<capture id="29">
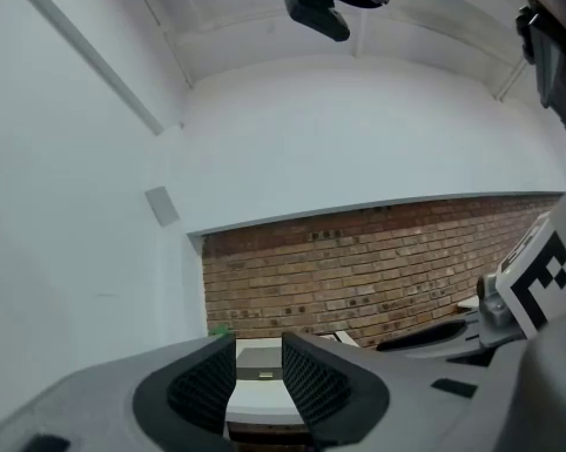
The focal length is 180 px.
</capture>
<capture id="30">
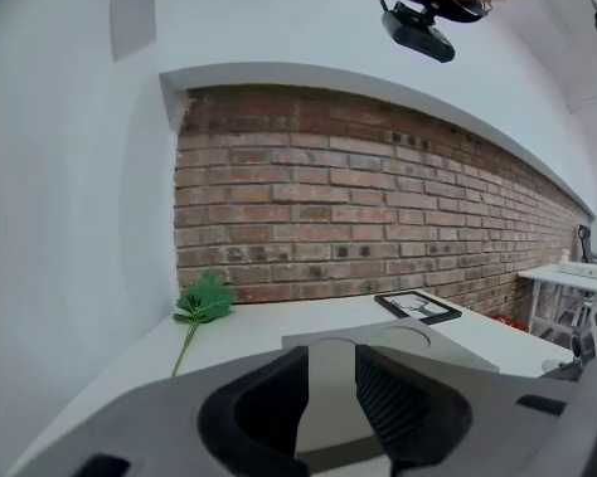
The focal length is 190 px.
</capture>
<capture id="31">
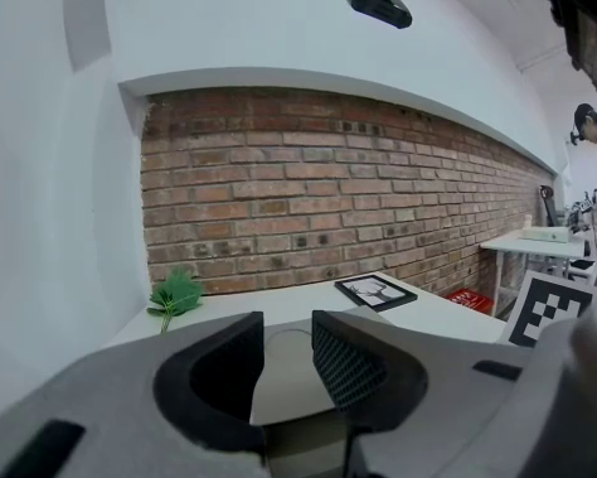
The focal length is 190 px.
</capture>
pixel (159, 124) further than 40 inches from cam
no
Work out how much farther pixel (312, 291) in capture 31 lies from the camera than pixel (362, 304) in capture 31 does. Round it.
5 inches
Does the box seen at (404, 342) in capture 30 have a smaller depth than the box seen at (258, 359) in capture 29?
yes
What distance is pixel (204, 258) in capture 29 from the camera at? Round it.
42 inches
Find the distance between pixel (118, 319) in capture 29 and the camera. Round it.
18 inches
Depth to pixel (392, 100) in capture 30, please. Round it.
21 inches
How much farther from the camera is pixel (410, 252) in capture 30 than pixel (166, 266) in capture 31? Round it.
3 inches
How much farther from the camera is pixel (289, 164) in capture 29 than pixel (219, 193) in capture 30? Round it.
19 inches
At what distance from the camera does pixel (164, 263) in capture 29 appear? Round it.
33 inches
